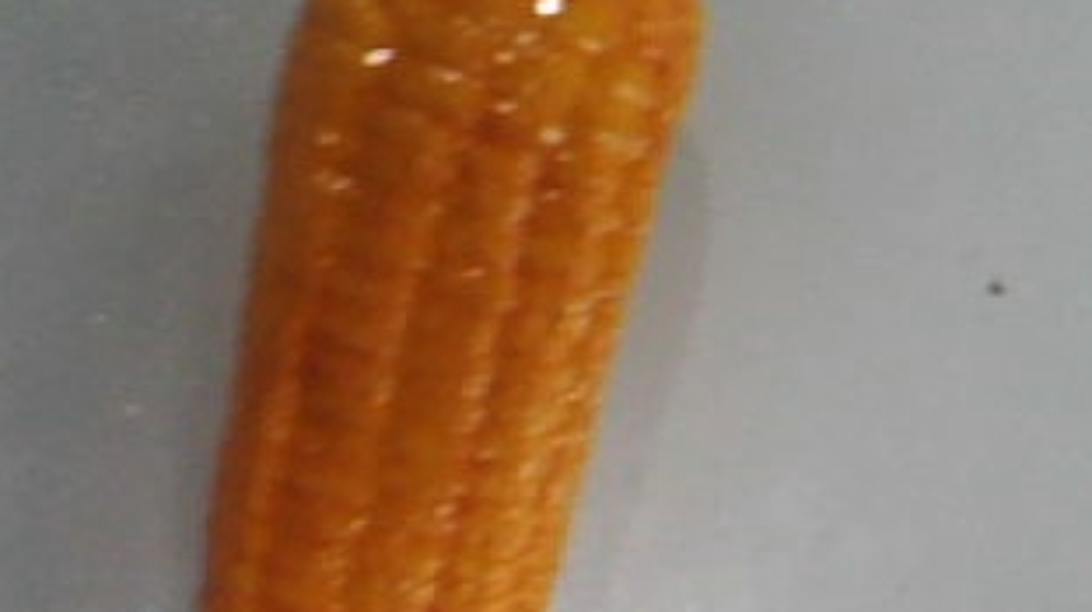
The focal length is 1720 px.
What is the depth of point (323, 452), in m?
0.183
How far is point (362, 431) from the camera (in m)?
0.182
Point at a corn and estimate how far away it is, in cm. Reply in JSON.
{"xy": [484, 85], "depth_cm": 17.7}
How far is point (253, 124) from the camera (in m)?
0.223
